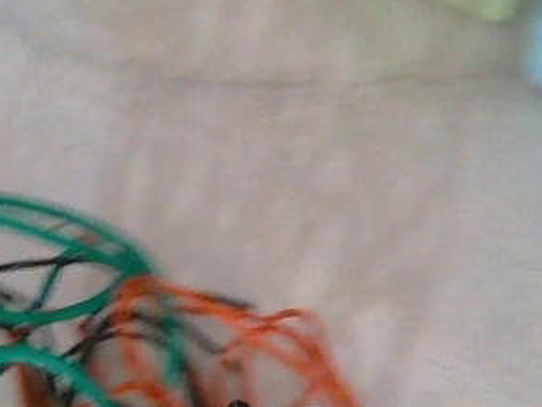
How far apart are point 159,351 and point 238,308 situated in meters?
0.023

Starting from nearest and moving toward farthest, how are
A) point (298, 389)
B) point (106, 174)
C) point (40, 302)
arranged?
1. point (298, 389)
2. point (40, 302)
3. point (106, 174)

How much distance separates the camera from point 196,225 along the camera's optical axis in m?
0.205

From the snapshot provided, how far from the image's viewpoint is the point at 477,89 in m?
0.208

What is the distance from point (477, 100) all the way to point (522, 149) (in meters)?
0.019

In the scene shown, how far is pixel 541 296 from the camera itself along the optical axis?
6.97 inches

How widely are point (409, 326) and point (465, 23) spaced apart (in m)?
0.092

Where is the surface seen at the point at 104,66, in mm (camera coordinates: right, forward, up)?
(-54, 240, 43)

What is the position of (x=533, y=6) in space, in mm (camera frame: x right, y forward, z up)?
(60, 177, 44)

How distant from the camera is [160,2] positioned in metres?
0.248

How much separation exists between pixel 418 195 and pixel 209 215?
0.057 metres

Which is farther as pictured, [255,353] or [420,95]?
[420,95]

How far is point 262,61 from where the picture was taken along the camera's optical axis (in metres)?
0.228

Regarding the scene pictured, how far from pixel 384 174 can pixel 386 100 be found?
0.077 feet

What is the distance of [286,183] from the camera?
0.206 metres

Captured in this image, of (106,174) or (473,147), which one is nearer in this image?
(473,147)

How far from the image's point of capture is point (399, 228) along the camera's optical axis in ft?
0.632

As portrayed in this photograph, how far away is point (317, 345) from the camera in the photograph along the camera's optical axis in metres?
0.182

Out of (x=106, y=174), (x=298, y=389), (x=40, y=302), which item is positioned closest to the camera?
(x=298, y=389)

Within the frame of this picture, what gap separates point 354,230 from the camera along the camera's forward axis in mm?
195

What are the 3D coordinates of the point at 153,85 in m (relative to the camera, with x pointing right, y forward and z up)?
(-0.037, 0.232, 0.036)

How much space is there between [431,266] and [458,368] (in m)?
0.027

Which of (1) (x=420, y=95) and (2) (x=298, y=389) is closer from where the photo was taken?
(2) (x=298, y=389)
